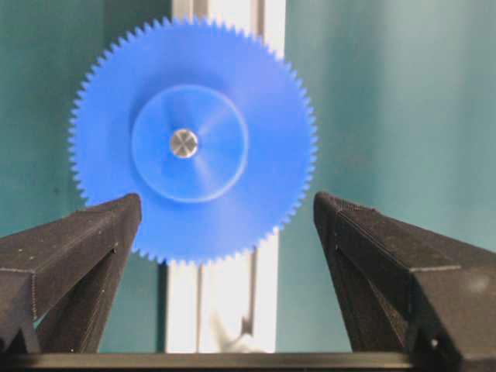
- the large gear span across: 11.6cm.
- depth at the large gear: 21.1cm.
